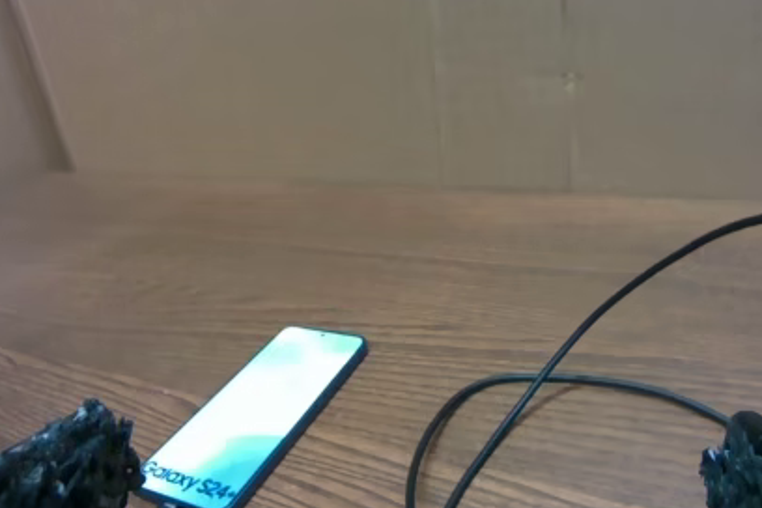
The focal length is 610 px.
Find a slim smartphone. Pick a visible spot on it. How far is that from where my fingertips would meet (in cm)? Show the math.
Where the fingertips would meet: at (428, 441), depth ≈ 9.5 cm
Slim smartphone: at (221, 454), depth ≈ 35.0 cm
Forward = object depth - fingertip depth = 35.0 - 9.5 = 25.5 cm
Right of the fingertips ≈ -12.1 cm
Down from the fingertips ≈ 10.2 cm
Distance = √(forward² + right² + down²) = √(25.5² + (-12.1)² + 10.2²) = 30.0 cm
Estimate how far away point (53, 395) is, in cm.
44.1
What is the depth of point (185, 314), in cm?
52.0
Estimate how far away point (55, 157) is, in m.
1.017
